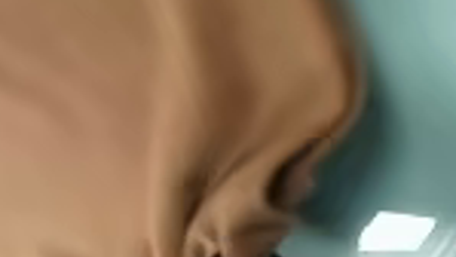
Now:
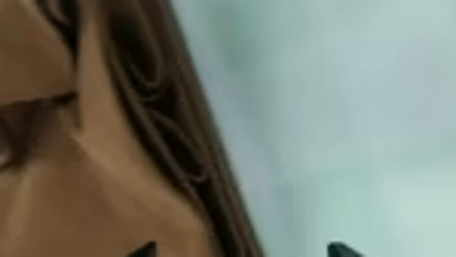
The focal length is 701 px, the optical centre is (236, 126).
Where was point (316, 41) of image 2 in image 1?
out of view
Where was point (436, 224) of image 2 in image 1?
out of view
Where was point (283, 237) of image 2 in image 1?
out of view
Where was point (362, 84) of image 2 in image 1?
out of view
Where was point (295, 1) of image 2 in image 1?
out of view
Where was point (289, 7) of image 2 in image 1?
out of view
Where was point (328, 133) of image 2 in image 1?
out of view
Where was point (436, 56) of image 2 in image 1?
out of view
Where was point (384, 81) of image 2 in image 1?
out of view
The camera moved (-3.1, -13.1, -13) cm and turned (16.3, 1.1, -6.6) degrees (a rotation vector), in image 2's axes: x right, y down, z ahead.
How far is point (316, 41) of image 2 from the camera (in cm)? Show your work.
In image 1: out of view, so can't triangulate
Depth: about 21.9 cm
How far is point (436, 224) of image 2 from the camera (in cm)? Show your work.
In image 1: out of view, so can't triangulate
Depth: about 20.8 cm
